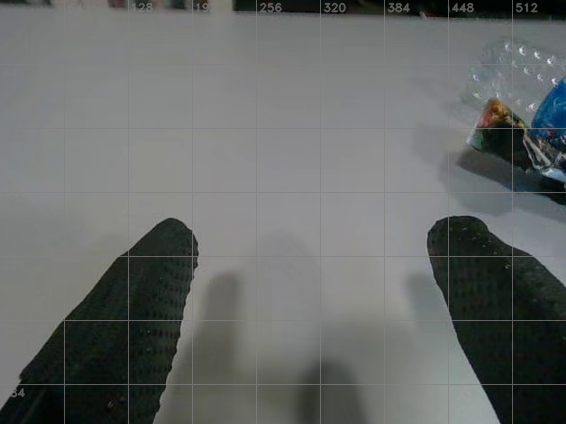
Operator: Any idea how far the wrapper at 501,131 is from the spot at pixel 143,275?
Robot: 223 millimetres
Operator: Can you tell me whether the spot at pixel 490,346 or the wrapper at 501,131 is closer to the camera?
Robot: The spot at pixel 490,346
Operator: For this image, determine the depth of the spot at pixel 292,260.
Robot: 181 millimetres
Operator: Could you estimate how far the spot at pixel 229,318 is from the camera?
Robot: 154 millimetres
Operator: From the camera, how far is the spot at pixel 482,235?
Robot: 82 millimetres
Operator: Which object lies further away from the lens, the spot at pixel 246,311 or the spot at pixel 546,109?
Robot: The spot at pixel 546,109
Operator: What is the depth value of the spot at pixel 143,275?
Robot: 70 millimetres
